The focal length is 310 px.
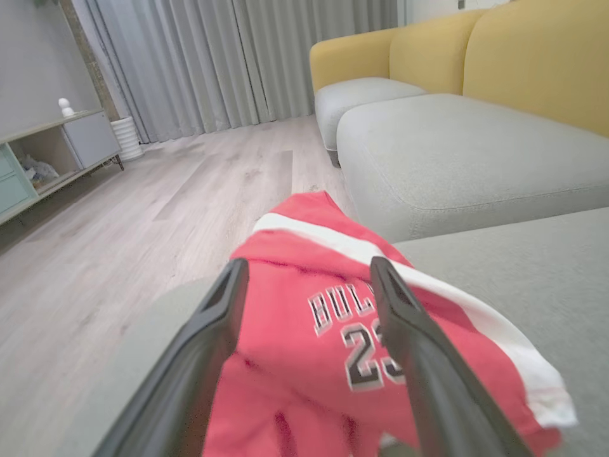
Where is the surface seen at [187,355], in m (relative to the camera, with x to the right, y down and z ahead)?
(-0.025, 0.027, 0.063)

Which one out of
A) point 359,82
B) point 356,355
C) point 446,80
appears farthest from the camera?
point 359,82

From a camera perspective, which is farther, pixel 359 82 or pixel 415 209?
pixel 359 82

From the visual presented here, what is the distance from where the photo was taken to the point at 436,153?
27.85 inches

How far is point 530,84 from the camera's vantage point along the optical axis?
997 millimetres

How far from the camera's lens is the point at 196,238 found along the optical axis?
52.53 inches

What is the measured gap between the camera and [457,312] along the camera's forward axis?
188mm

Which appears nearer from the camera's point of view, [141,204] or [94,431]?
[94,431]

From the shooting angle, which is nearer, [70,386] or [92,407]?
[92,407]

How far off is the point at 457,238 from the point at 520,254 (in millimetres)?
80

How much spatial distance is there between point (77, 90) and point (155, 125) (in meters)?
0.860

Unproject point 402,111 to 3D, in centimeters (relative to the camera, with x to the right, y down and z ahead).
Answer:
(35.3, -42.2, 112.6)

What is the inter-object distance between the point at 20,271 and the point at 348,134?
1.557 metres

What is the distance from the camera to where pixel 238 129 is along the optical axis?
11.125 ft

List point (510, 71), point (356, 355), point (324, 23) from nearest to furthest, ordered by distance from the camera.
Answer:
point (356, 355) < point (510, 71) < point (324, 23)

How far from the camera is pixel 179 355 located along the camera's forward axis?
0.063m

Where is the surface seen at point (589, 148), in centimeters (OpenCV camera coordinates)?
(58.9, -16.7, 61.9)

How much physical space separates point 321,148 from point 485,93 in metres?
1.142

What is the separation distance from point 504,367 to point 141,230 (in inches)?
63.77

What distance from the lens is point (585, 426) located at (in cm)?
17.9

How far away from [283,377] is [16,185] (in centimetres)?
218.0

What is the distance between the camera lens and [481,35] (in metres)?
1.255

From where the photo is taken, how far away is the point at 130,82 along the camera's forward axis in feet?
10.792
